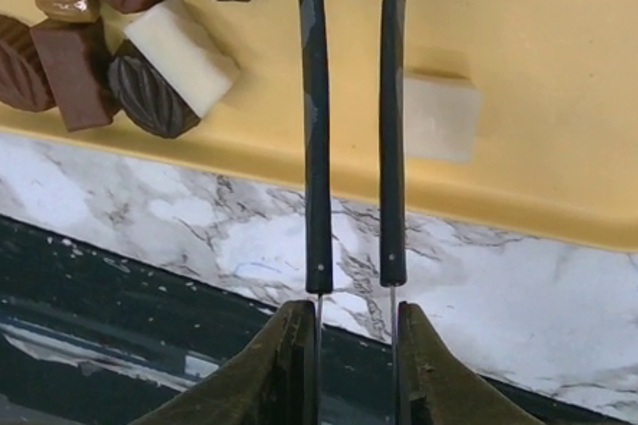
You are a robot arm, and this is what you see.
The brown chocolate at (x=72, y=48) and the tray at (x=632, y=9): distance? 7.0 in
real length of the brown chocolate at (x=72, y=48)? 1.3 in
Tell me how wide the brown chocolate at (x=72, y=48) is. 0.7 in
